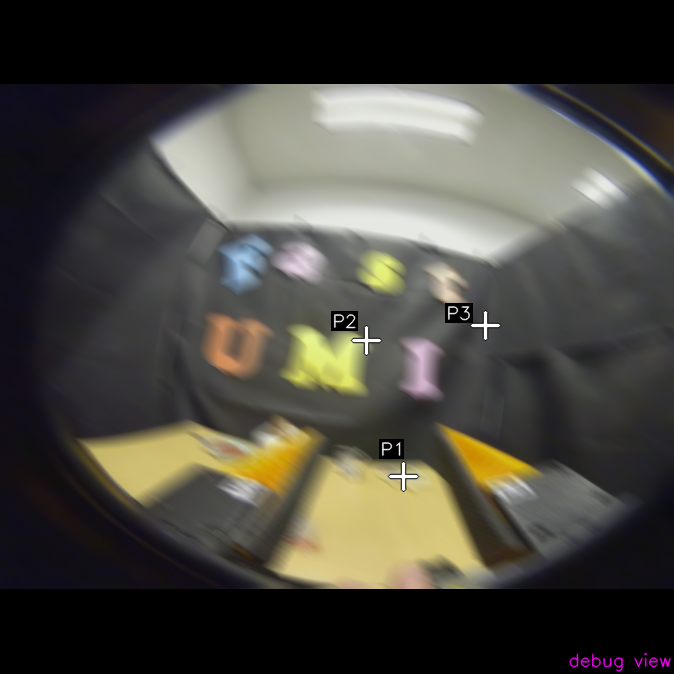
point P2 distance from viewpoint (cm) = 112.9
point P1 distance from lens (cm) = 65.5
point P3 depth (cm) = 106.9
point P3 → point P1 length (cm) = 97.4
